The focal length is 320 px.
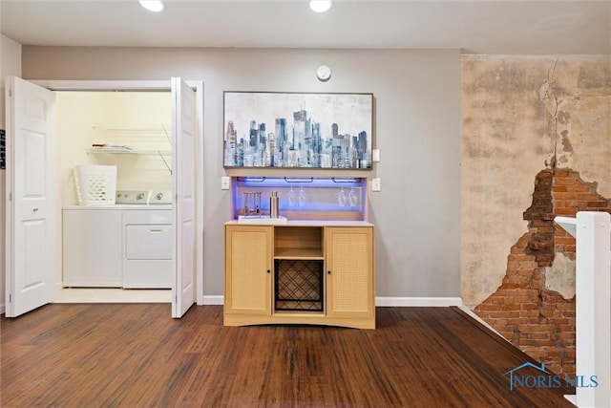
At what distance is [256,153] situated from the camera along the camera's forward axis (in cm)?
296

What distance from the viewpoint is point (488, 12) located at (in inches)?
95.2

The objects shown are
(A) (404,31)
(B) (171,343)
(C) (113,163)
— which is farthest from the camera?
(C) (113,163)

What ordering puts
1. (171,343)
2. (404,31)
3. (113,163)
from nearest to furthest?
(171,343)
(404,31)
(113,163)

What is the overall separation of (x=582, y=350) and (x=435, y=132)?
2099 millimetres

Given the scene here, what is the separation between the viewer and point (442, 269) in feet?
9.89

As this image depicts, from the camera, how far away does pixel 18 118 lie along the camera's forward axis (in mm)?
2672

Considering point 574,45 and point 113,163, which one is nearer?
point 574,45

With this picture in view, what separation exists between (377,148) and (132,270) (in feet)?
9.54

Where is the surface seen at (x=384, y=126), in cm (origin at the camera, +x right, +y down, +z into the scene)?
(74, -73, 301)

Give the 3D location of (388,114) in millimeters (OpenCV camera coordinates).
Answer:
(780, -848, 3010)

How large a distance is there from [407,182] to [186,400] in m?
2.42

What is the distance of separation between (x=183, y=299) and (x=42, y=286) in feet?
4.53

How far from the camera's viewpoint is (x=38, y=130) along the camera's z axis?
2.86 metres

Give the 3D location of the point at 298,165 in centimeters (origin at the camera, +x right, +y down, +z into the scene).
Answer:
(-7, -35, 295)

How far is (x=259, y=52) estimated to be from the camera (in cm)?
300

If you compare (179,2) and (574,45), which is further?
(574,45)

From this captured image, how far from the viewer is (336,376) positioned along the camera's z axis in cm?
182

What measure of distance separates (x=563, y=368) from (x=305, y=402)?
294 cm

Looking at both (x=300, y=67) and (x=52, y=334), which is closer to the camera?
(x=52, y=334)

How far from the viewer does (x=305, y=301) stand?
2715 mm

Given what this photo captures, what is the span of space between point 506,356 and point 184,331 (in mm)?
2241

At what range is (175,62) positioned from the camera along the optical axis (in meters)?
2.99
